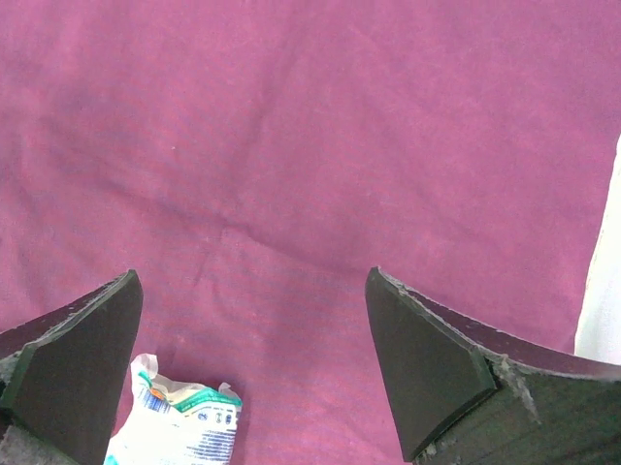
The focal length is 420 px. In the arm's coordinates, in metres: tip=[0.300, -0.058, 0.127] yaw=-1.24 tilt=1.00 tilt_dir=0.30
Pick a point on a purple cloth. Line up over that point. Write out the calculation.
Purple cloth: pixel (245, 147)
Where the gripper would land: (244, 280)
Error right in the picture ≈ 0.001 m
Error up in the picture ≈ 0.085 m
Picture right, in the arm's axes = (cos(yaw), sin(yaw)) = (cos(-1.24), sin(-1.24)) = (0.325, -0.946)
Picture up, in the arm's axes = (-sin(yaw), cos(yaw)) = (0.946, 0.325)
Move = error right × picture right + error up × picture up = 0.001 × (0.325, -0.946) + 0.085 × (0.946, 0.325) = (0.081, 0.027) m
Target = tip + move = (0.300, -0.058) + (0.081, 0.027) = (0.381, -0.031) m
Distance to move = √(0.081² + 0.027²) = 0.085 m
Lined up before the move (within 0.02 m)? 0.085 ≥ 0.02, so no
